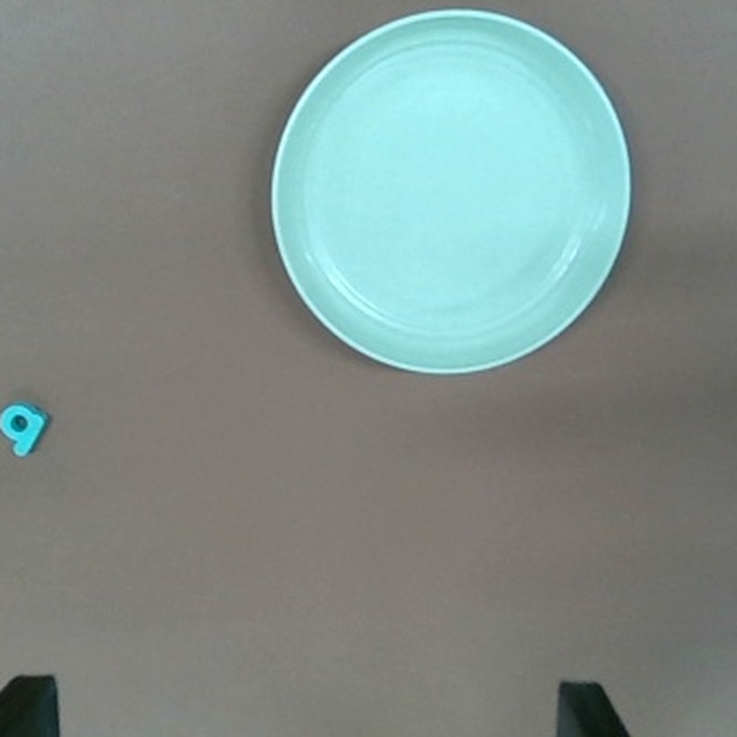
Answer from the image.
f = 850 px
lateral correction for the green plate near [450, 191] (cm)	right by 5.9
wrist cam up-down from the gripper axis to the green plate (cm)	up by 13.6
